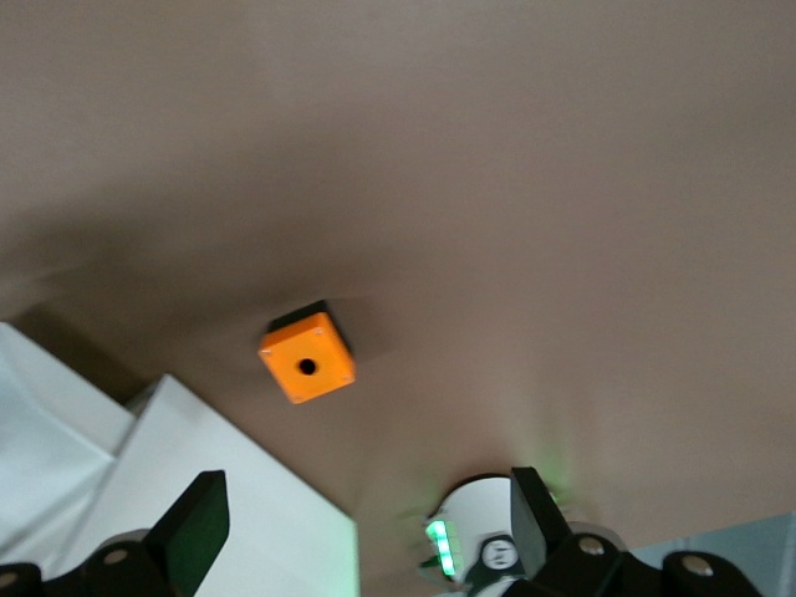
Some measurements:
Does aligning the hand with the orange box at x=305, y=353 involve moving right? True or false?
false
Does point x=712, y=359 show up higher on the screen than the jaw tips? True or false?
True.
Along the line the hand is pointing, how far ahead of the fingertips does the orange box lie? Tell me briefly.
Around 0.336 metres to go.
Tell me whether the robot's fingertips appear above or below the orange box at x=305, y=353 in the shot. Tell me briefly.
The robot's fingertips appear below the orange box at x=305, y=353 in the shot.
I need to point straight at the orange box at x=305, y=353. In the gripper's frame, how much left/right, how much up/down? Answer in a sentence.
It's 0.085 metres to the left and 0.035 metres down in the gripper's frame.
